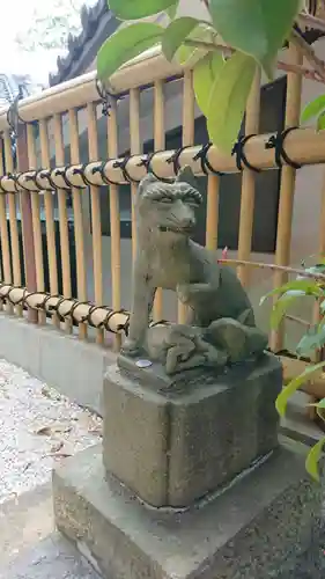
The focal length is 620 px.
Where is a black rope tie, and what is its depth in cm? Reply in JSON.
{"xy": [280, 148], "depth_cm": 156.3}
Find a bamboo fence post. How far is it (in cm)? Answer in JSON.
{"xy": [287, 191], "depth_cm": 162.4}
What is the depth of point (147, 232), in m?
1.26
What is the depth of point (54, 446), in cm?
215.0
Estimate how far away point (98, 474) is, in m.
1.44
